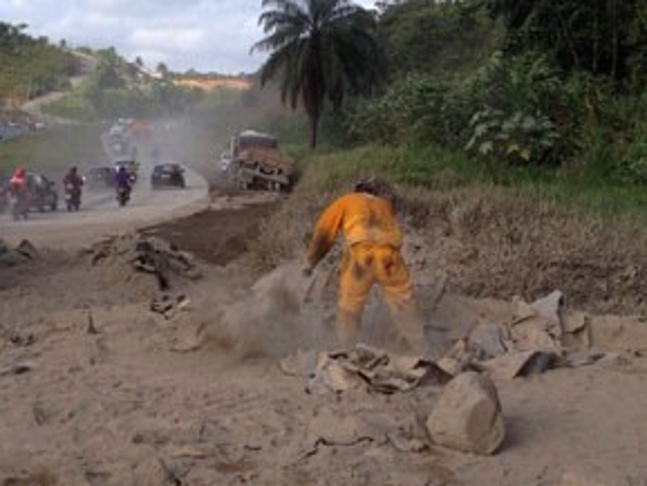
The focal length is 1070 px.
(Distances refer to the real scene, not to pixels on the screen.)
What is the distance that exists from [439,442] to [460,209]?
7.39 meters

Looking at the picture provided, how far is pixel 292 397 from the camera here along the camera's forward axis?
23.0ft

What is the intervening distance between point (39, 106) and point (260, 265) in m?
64.8

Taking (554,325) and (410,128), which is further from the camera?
(410,128)

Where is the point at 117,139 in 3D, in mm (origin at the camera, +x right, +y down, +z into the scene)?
(-11833, -5922, 61101)

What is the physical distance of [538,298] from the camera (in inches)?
393

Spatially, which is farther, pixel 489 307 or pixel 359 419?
pixel 489 307

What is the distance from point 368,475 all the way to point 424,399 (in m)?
1.30

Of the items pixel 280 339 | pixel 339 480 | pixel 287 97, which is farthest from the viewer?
pixel 287 97

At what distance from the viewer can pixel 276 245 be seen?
46.2ft

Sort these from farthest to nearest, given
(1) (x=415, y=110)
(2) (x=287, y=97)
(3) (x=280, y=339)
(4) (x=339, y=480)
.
(2) (x=287, y=97)
(1) (x=415, y=110)
(3) (x=280, y=339)
(4) (x=339, y=480)

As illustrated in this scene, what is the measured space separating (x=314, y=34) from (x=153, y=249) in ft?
89.5

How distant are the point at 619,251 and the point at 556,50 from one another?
47.0 ft

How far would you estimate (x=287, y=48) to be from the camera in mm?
40655

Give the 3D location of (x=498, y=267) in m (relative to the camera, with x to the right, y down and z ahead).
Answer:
(1.69, 0.24, 10.70)

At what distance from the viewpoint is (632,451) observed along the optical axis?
19.2ft

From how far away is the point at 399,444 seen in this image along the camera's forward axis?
591 cm

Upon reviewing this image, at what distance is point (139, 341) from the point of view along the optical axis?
9.01 m

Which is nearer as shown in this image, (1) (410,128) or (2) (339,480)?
(2) (339,480)

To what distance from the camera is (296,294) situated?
886cm

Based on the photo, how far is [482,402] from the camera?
19.1 ft

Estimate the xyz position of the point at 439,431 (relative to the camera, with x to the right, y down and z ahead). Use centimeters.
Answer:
(62, 102, 588)

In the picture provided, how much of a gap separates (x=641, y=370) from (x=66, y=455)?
162 inches
